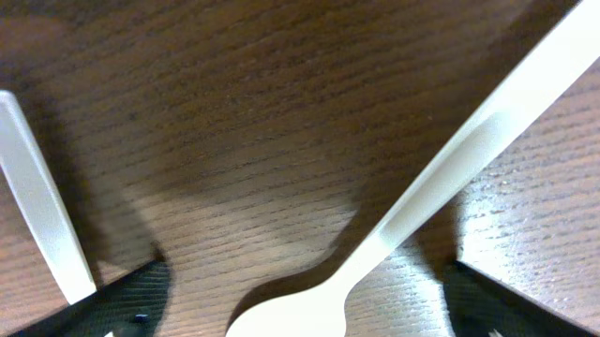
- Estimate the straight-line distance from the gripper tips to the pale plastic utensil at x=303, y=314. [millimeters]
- 17 mm
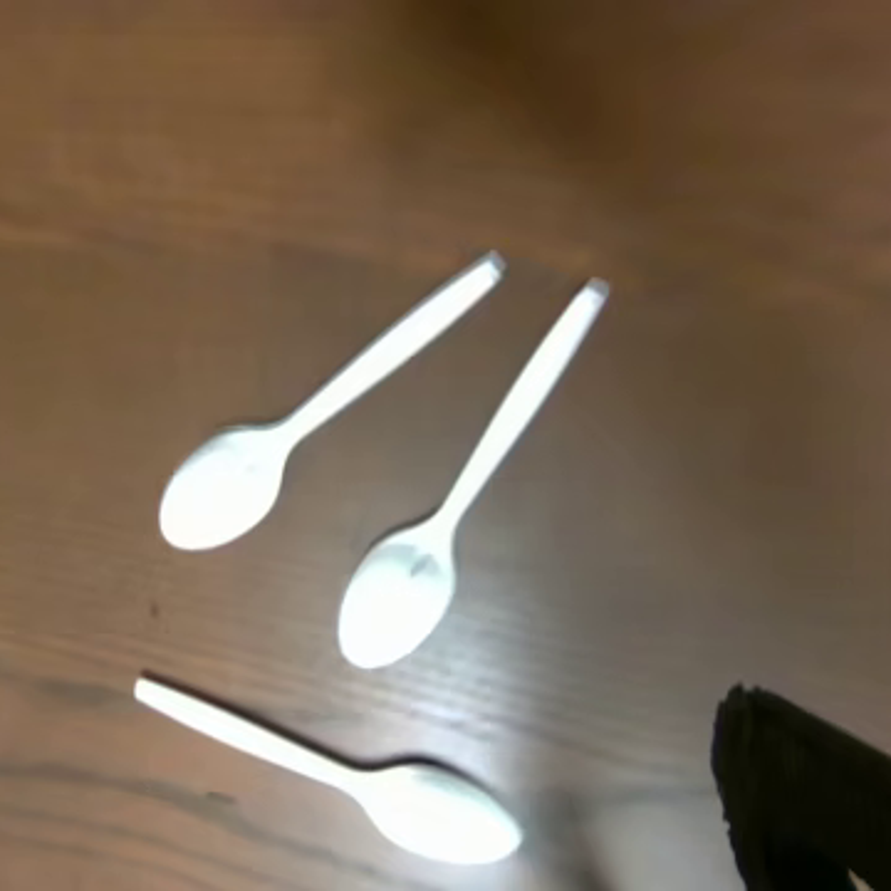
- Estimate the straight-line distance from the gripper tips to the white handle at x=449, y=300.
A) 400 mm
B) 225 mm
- B) 225 mm
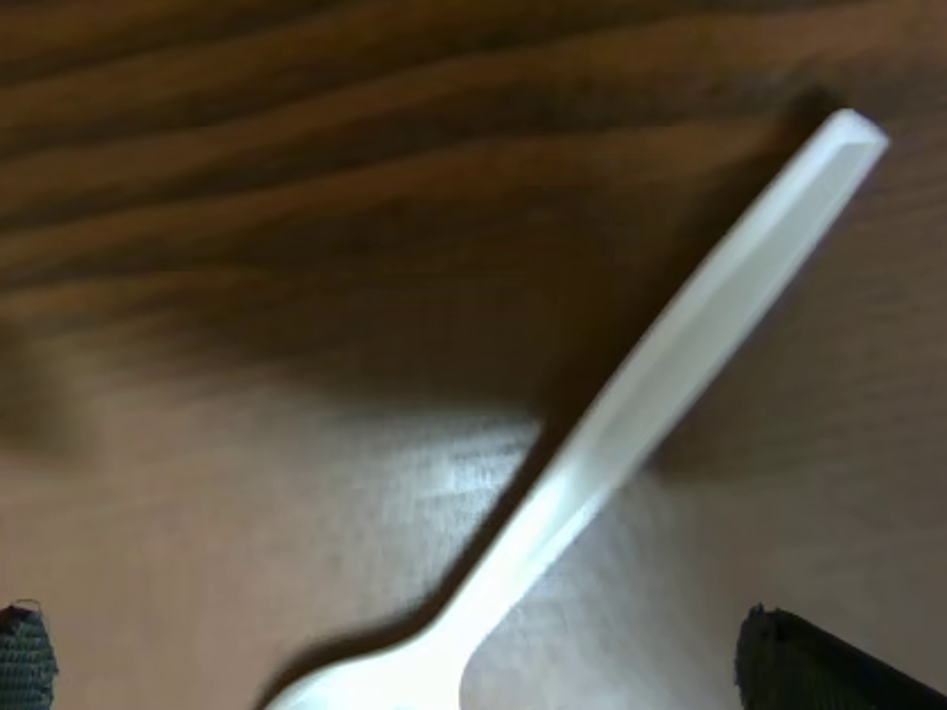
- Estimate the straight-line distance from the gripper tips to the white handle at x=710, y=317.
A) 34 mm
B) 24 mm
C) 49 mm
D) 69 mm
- D) 69 mm
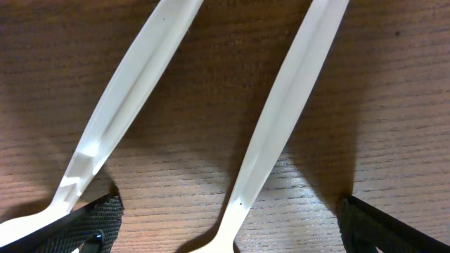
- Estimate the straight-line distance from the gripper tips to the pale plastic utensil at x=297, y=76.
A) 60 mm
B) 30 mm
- A) 60 mm
